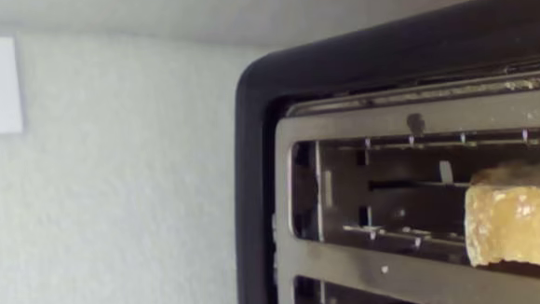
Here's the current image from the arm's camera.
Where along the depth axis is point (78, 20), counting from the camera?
Approx. 54 cm.
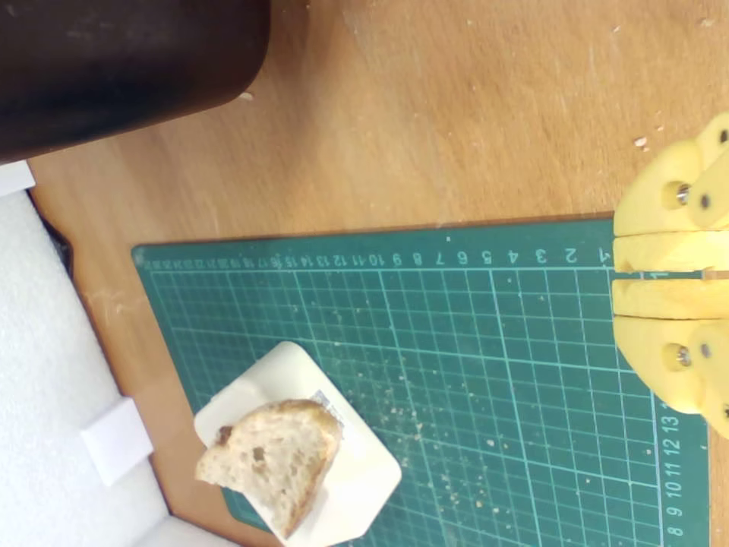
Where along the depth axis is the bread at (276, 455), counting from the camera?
Approx. 37 cm.
